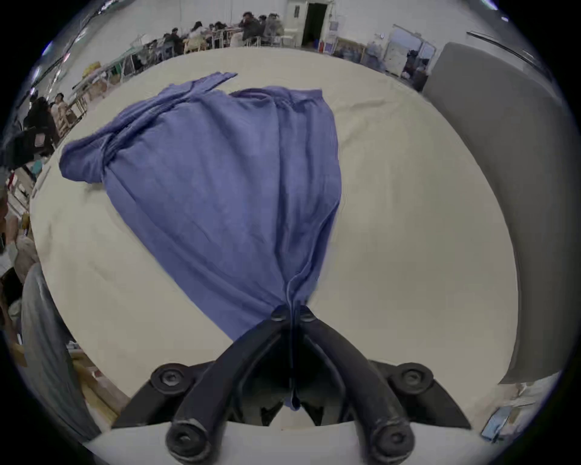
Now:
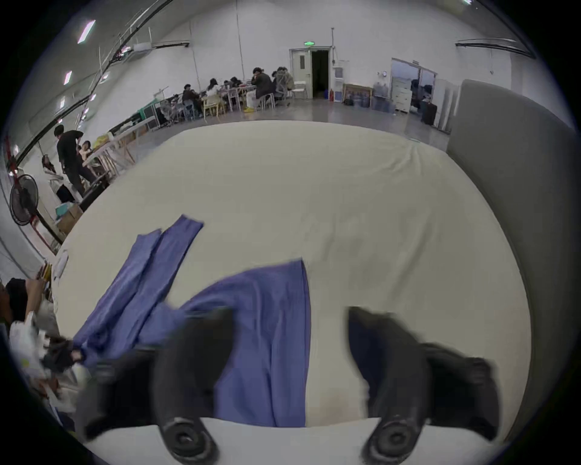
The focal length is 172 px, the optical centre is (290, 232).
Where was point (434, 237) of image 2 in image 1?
[393, 105]
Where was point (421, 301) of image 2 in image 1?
[381, 117]
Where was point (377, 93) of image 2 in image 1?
[370, 51]
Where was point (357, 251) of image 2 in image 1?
[326, 88]
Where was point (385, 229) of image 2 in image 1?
[350, 88]
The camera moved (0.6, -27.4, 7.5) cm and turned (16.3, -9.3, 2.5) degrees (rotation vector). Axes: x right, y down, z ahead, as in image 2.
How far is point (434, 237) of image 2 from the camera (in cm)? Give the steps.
Match in image 1: (393, 105)
Lens distortion: too large to triangulate
Estimated depth ≈ 29.3 cm
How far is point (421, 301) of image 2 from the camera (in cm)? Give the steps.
Match in image 1: (381, 117)
Lens distortion: too large to triangulate
Estimated depth ≈ 21.3 cm
